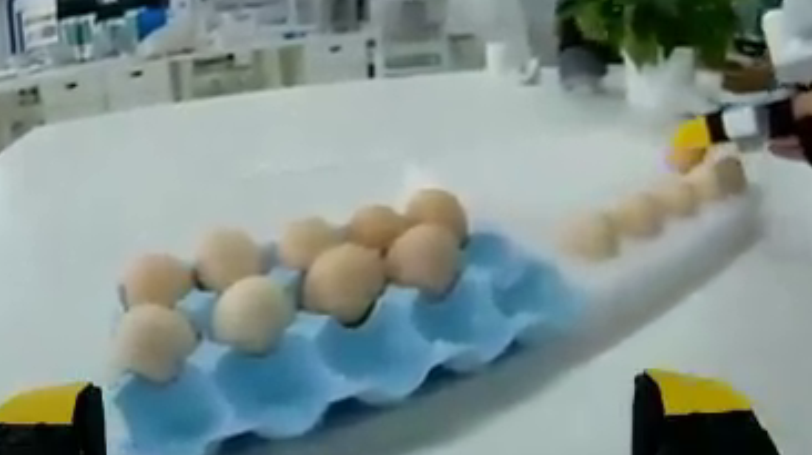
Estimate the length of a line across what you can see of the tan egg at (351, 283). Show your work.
Actual size ≈ 3.7 cm
Edge pixels: (310, 267), (378, 294)
Apparent size = √((378 - 310)² + (294 - 267)²) = 73 px
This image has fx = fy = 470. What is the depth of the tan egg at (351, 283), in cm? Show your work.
Depth = focal length × actual size / apparent size = 470 × 3.7 / 73 = 23.8 cm
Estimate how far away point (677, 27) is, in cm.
64.3
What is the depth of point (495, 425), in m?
0.189
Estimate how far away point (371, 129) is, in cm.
70.8
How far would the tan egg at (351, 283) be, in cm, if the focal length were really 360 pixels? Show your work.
Depth = focal length × actual size / apparent size = 360 × 3.7 / 73 = 18.2 cm
